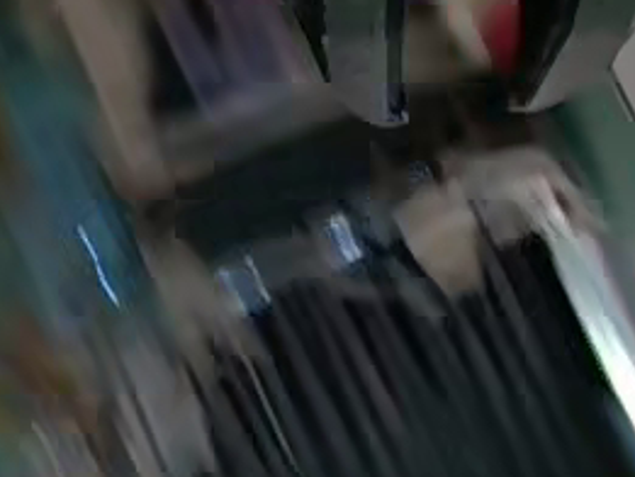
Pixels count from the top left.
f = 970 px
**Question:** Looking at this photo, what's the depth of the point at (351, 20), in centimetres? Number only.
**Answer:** 8.1

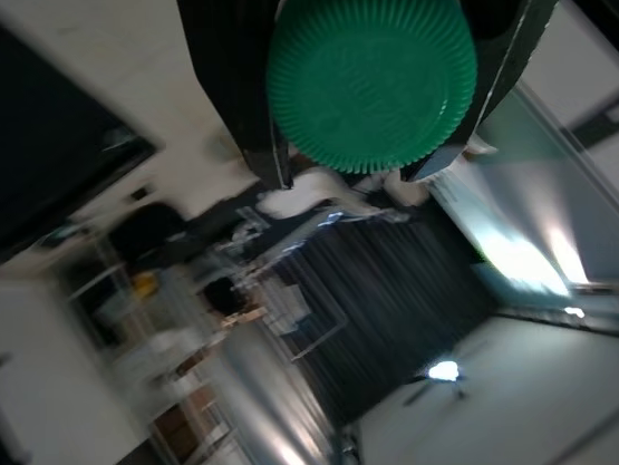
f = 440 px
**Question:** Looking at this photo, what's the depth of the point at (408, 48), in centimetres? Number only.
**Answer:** 6.4

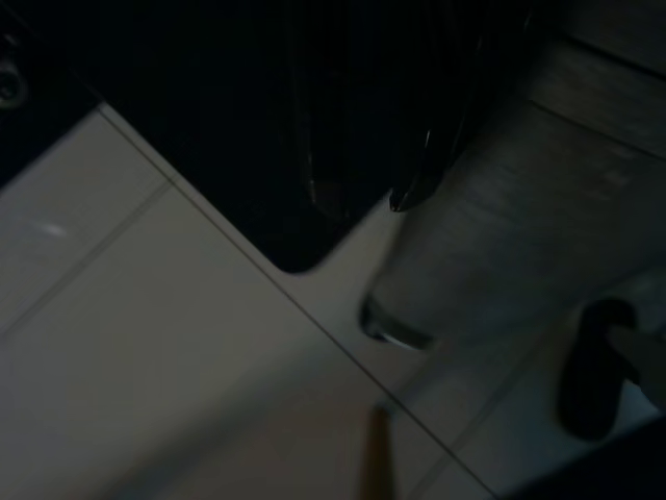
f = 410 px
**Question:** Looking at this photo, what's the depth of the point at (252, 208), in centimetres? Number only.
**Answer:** 66.1

